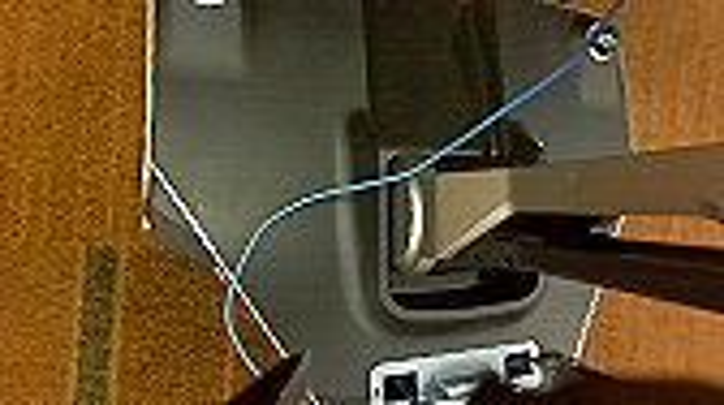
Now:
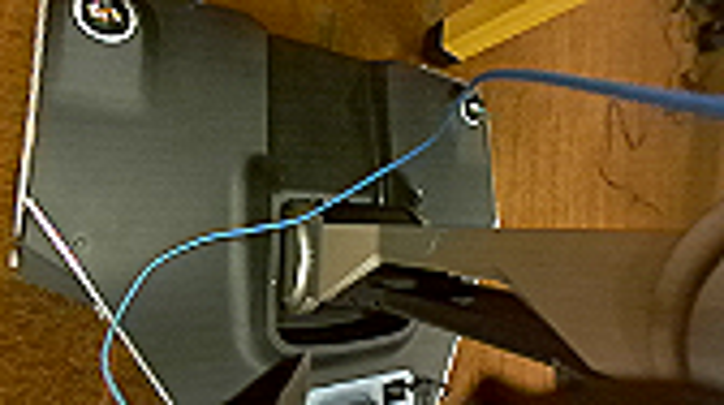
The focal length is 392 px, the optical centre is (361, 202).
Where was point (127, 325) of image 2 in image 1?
[246, 286]
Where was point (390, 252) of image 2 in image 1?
[525, 198]
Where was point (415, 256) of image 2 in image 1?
[559, 200]
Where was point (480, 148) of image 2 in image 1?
[613, 86]
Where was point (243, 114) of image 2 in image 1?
[342, 67]
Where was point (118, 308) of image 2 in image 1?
[235, 269]
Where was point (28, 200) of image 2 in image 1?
[152, 166]
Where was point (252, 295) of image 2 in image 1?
[361, 256]
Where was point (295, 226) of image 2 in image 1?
[403, 181]
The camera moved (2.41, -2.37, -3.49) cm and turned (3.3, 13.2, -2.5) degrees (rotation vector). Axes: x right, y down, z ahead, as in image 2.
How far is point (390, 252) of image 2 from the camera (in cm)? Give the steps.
Match in image 1: (525, 198)
Lens distortion: small
Without the rotation = (525, 198) rotated by (-3.3, -13.2, 2.5) degrees = (426, 225)
Shift in x = 426 - 390 = 36 px
Pixels from centre = 426 - 361 = 65 px
Depth = (focal length * move right - pixels from centre * move ahead) / shift = (392 * 2.41 - 65 * (-3.49)) / 36 = (944.72 - (-226.85)) / 36 = 1171.57 / 36 = 32.5 cm
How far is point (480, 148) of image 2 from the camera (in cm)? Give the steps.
Match in image 1: (613, 86)
Lens distortion: small
Without the rotation = (613, 86) rotated by (-3.3, -13.2, 2.5) degrees = (501, 129)
Shift in x = 501 - 480 = 21 px
Pixels from centre = 501 - 361 = 140 px
Depth = (focal length * move right - pixels from centre * move ahead) / shift = (392 * 2.41 - 140 * (-3.49)) / 21 = (944.72 - (-488.6)) / 21 = 1433.32 / 21 = 68.3 cm
